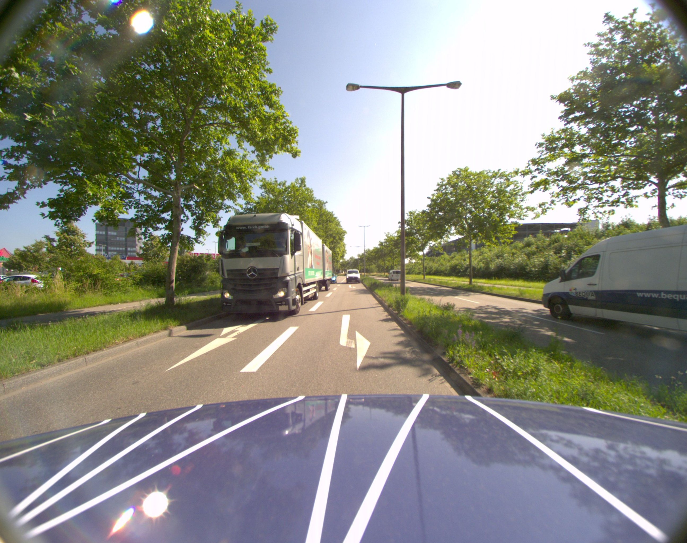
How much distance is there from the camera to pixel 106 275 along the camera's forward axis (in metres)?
13.9

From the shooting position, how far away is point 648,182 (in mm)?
10664

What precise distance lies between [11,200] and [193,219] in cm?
601

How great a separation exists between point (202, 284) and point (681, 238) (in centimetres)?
2766

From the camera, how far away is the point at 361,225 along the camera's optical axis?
45265 mm

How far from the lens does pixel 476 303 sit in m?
12.6

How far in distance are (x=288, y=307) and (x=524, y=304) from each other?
39.4ft

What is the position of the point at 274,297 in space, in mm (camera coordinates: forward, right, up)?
(7791, -2267, -734)

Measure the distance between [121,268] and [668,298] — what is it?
22475mm

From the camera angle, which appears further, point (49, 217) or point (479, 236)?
point (479, 236)

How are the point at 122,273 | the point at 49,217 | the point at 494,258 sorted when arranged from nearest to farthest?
the point at 49,217 < the point at 122,273 < the point at 494,258

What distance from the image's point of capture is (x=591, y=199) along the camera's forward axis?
1248 centimetres

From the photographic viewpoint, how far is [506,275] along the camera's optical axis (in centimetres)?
3369

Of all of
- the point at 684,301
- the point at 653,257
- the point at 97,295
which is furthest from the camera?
the point at 97,295

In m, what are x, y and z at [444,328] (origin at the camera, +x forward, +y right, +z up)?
(5.43, 2.24, -1.22)

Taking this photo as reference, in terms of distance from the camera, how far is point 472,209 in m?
21.4

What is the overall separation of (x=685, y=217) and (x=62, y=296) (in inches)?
1656

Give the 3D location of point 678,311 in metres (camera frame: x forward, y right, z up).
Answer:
(5.07, 7.02, -0.78)

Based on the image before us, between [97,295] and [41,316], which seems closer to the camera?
[41,316]

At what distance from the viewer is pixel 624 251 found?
6.19 m

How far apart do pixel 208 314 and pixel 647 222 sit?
114 ft

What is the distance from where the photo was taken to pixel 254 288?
7.88 metres

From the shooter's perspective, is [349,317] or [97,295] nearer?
[349,317]
